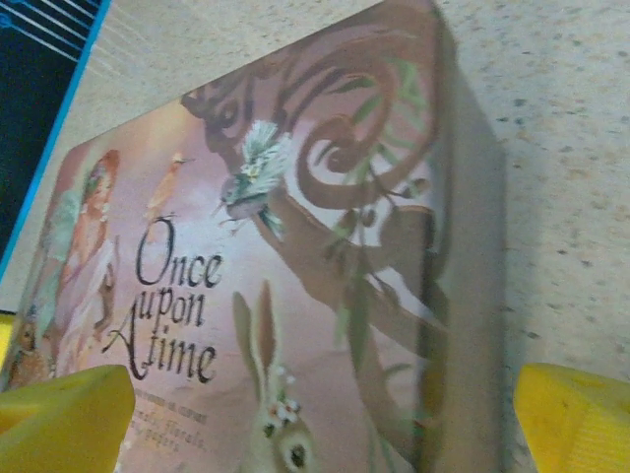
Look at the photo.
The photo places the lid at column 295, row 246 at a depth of 10.4 cm.
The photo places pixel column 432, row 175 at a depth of 8.5 cm.
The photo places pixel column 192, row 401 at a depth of 11.4 cm.
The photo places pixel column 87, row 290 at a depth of 17.5 cm.
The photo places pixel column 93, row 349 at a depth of 15.9 cm.
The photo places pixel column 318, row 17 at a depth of 25.7 cm.
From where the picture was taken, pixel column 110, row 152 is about 19.5 cm away.
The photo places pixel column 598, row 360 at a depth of 12.6 cm.
